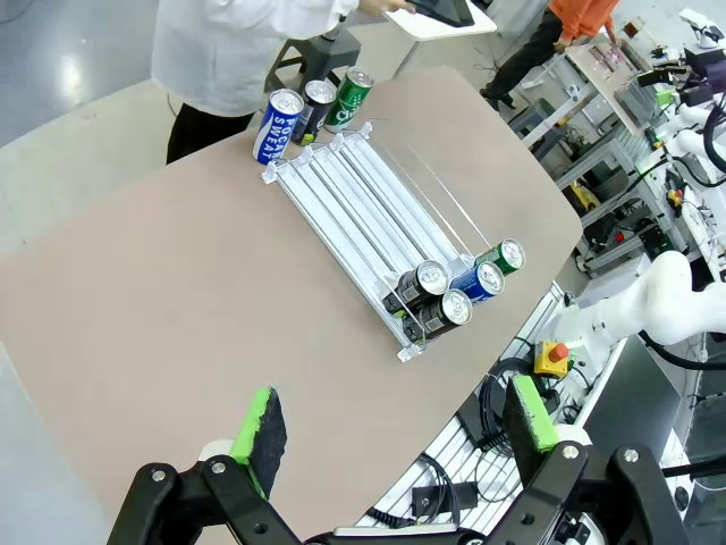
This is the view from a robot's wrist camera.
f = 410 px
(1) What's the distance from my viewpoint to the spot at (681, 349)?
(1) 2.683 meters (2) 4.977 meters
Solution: (1) 2.683 meters
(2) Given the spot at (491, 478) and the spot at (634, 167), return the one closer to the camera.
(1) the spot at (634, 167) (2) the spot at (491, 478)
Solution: (2) the spot at (491, 478)
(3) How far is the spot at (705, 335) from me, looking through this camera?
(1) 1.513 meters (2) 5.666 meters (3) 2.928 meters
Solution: (3) 2.928 meters
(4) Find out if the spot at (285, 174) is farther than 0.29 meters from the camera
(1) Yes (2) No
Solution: (1) Yes
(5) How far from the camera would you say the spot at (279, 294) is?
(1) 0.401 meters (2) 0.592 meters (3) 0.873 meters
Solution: (2) 0.592 meters
